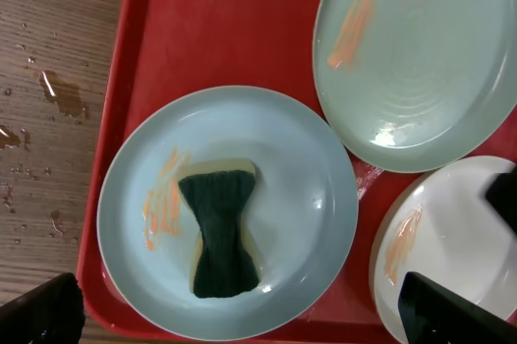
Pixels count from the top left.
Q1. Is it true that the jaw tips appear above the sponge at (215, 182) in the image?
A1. No.

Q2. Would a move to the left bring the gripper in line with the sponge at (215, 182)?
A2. Yes.

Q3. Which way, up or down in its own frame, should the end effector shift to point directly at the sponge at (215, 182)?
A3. down

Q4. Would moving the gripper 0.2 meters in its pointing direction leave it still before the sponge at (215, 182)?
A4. No.

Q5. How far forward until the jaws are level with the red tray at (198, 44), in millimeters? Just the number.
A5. 159

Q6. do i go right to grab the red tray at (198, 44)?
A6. No.

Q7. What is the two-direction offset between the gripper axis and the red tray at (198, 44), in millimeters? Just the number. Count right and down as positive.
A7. (-29, -59)

